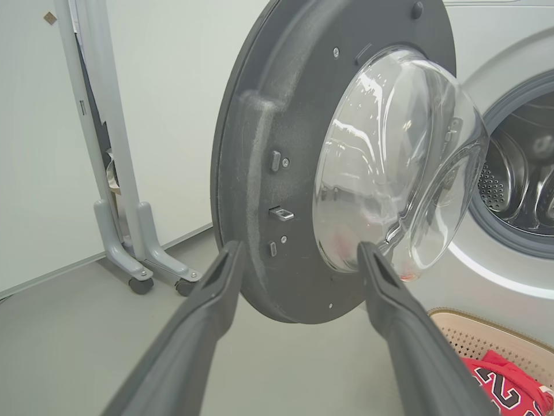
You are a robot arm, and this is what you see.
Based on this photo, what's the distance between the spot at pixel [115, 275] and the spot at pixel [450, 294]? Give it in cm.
95.7 centimetres
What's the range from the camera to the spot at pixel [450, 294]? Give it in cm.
60.4 centimetres
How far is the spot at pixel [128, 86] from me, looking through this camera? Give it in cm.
78.2 centimetres
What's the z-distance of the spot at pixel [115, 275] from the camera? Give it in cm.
95.4 centimetres
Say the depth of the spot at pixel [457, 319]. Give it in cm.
58.0 centimetres
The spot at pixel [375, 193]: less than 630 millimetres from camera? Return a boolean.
true
